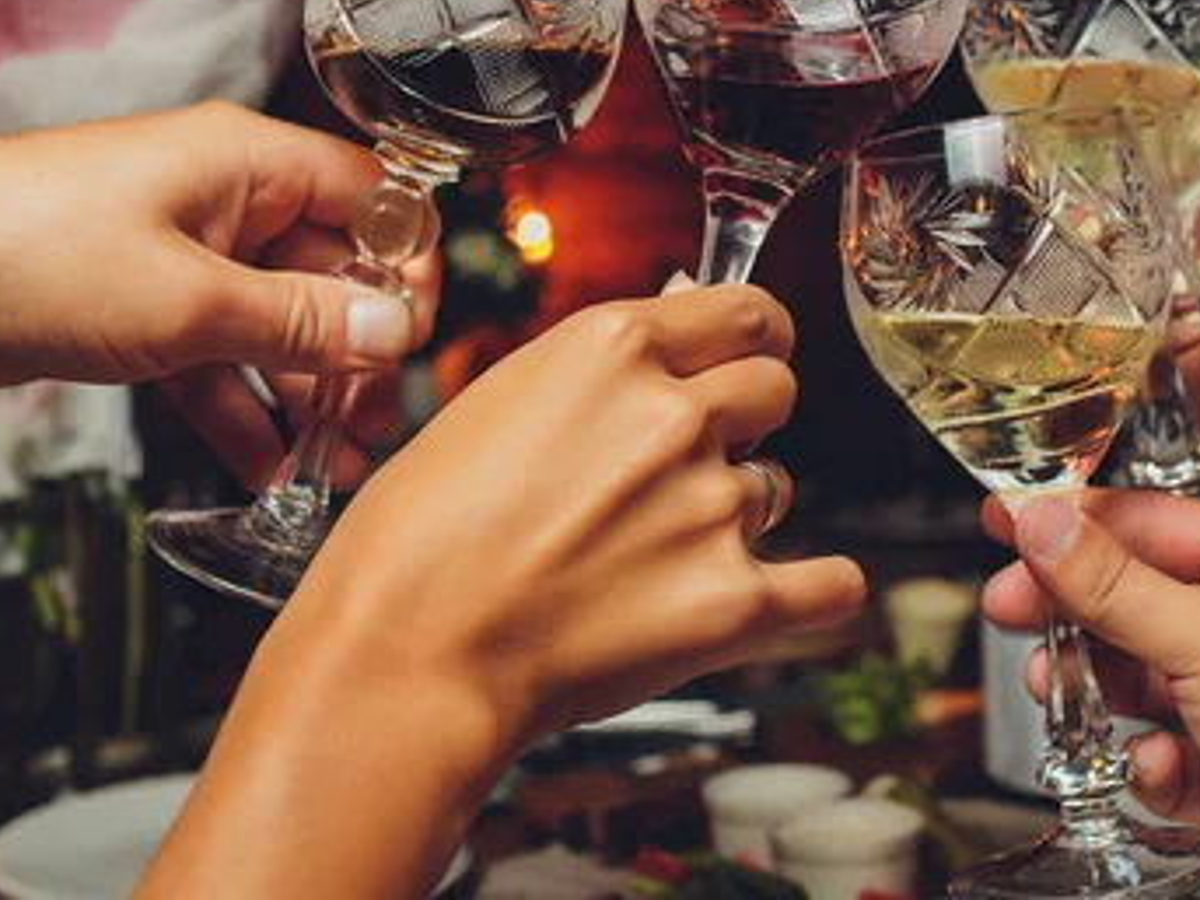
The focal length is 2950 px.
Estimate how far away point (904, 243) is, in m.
0.642
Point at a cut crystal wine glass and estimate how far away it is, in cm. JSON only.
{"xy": [435, 99], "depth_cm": 66.7}
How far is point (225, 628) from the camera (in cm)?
88.3
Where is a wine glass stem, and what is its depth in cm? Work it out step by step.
Location: (337, 397)
Endpoints: (281, 544), (411, 169)
Size in the image = √((411 - 281)² + (544 - 169)²) = 397 px
Actual size ≈ 9.4 cm
Distance = focal length · actual size / size in the image = 2950 · 9.4 / 397 = 69.8 cm
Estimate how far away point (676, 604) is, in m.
0.595
